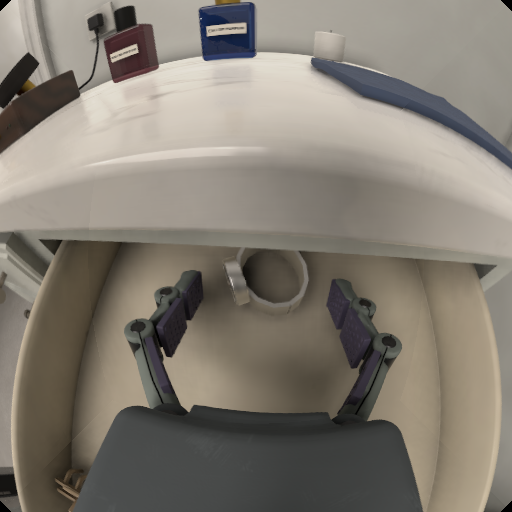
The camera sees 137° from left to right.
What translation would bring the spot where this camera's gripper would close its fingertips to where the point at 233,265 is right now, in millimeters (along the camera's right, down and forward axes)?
(-21, -20, -1)

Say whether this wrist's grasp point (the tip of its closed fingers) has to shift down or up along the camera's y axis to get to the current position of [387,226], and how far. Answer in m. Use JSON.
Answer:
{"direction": "up", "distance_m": 0.032}

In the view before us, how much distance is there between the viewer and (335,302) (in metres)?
0.13

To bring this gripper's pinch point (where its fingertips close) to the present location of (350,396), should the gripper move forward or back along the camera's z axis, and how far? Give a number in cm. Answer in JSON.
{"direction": "back", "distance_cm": 7.6}

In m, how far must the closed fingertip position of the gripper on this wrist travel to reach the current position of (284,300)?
0.03

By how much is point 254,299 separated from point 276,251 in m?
0.06

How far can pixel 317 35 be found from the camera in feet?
0.66

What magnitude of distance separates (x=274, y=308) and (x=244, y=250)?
51 millimetres

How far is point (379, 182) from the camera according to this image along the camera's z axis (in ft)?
0.10

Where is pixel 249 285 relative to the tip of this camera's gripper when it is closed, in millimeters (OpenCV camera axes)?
(-11, -3, 28)

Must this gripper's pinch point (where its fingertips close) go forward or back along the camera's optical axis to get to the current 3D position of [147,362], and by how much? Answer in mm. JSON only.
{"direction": "back", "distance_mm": 69}

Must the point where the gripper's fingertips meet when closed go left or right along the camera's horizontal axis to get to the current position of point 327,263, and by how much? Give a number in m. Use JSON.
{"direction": "right", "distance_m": 0.055}

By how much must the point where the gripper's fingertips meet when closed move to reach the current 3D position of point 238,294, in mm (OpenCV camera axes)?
(-17, -2, -4)

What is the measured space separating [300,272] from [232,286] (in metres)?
0.06

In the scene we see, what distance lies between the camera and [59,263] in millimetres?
109

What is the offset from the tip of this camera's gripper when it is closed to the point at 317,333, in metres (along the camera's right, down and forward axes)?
(0.038, 0.030, 0.005)

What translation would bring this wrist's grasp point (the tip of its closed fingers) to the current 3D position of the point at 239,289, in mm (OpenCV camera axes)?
(-17, -5, -5)

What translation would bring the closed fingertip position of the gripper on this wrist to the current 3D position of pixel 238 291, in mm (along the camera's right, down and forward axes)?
(-17, -4, -5)

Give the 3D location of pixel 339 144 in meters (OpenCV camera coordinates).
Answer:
(0.013, -0.017, 0.029)

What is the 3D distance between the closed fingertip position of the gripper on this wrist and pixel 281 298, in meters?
0.03
